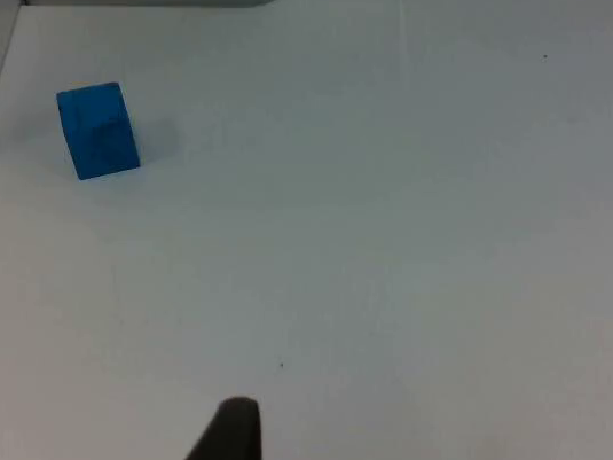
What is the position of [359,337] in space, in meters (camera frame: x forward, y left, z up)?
(0.452, -0.034, -0.070)

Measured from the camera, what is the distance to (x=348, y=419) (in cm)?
41.4

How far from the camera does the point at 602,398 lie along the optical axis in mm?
424

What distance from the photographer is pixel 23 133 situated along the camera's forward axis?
1.935 ft

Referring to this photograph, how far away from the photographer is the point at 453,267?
49.2 centimetres

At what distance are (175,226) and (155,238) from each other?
0.018m

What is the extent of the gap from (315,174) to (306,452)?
0.763 feet

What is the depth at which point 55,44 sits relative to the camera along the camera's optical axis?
0.677 metres

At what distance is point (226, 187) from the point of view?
546mm

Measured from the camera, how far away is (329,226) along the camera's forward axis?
51.8cm

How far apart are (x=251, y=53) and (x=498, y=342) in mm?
367

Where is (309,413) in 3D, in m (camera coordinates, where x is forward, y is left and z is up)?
(0.416, -0.002, -0.110)

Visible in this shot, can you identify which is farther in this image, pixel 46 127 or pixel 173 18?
pixel 173 18

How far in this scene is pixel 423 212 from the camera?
528 millimetres

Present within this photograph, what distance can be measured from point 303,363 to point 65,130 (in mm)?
248

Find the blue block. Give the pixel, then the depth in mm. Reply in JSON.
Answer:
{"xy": [99, 131], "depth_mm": 522}

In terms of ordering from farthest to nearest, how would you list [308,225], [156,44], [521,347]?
1. [156,44]
2. [308,225]
3. [521,347]
